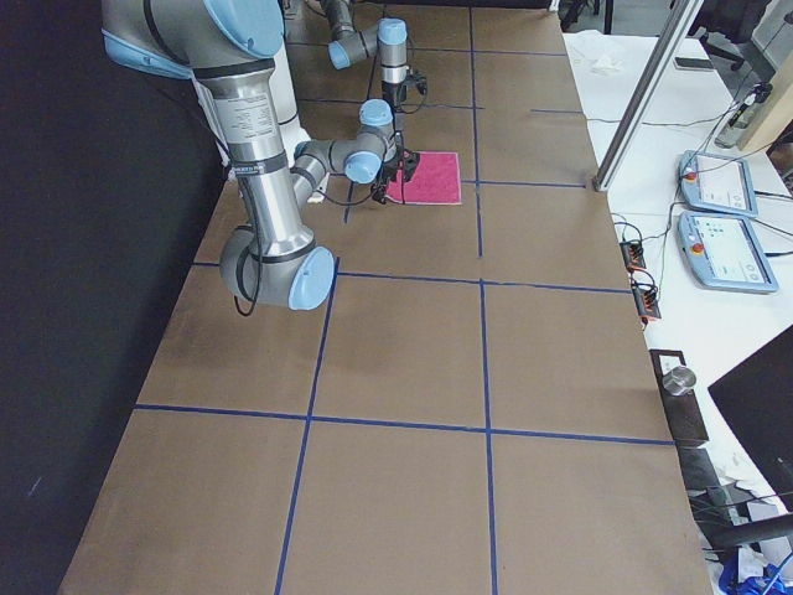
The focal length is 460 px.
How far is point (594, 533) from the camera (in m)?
0.893
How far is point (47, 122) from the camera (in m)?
0.807
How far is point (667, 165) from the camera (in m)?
1.681
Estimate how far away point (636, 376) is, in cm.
108.6
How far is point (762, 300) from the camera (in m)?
1.331
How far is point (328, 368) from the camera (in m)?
1.095
